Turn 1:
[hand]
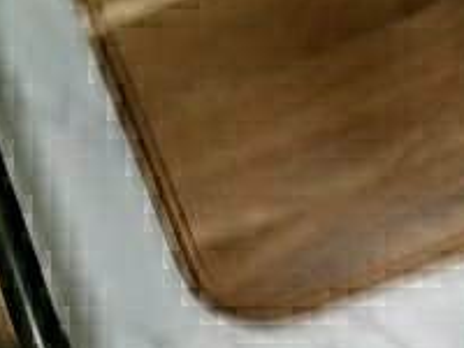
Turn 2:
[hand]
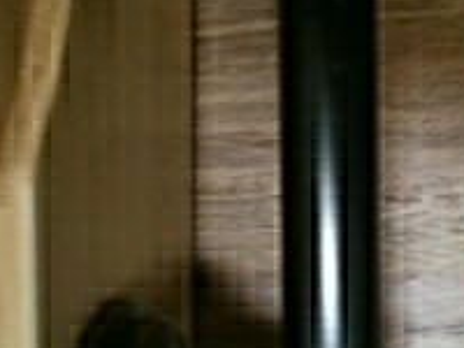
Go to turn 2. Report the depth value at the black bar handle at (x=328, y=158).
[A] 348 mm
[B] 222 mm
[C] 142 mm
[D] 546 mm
C
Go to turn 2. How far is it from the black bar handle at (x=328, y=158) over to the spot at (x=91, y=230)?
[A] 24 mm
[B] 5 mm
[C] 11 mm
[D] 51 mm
D
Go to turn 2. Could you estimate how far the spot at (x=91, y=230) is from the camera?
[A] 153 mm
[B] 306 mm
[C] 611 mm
A
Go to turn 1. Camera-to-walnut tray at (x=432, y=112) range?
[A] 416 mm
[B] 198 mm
A
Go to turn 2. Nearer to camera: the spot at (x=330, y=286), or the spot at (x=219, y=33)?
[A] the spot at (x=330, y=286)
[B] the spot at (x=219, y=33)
A
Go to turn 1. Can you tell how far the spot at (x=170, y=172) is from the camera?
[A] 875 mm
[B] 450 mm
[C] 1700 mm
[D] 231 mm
B
